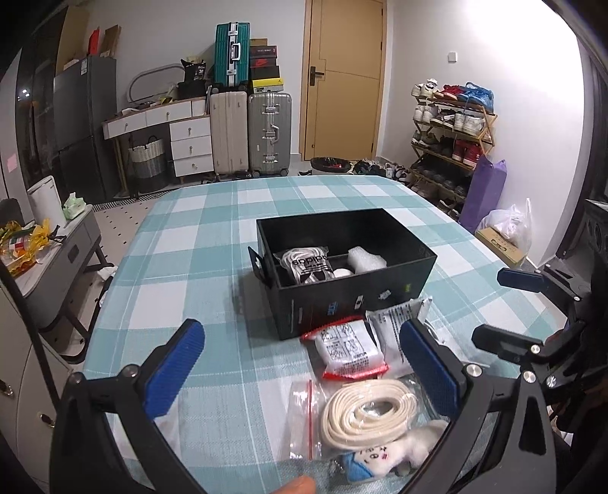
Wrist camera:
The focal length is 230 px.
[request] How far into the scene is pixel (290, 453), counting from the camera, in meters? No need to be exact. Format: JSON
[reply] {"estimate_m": 0.13}
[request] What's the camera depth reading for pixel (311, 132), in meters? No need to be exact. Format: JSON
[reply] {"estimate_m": 2.25}
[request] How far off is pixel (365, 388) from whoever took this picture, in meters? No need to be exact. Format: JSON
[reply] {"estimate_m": 0.17}
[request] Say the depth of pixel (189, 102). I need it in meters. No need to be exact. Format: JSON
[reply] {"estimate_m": 1.39}
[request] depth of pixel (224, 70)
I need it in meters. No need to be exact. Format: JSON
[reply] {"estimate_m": 1.32}
